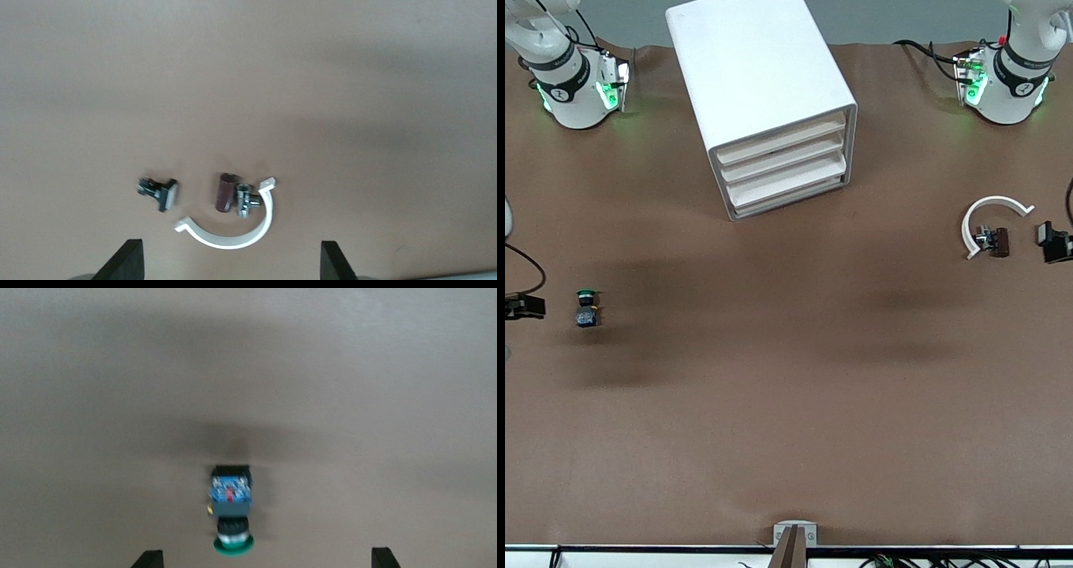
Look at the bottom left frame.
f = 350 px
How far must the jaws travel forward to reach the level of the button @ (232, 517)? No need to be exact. 14cm
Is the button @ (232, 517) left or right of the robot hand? Left
